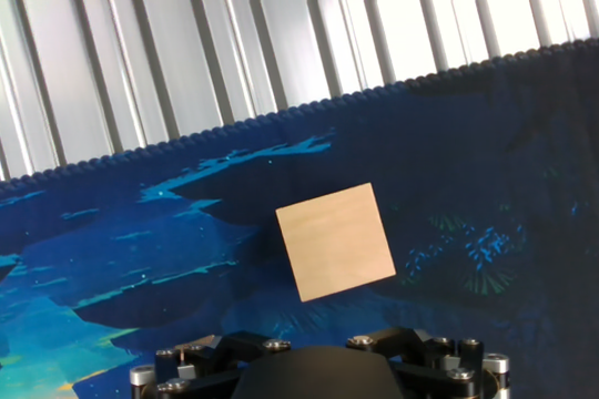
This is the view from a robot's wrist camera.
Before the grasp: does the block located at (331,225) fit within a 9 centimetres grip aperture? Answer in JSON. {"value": true}
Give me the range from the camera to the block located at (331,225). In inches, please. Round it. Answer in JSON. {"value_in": 12}
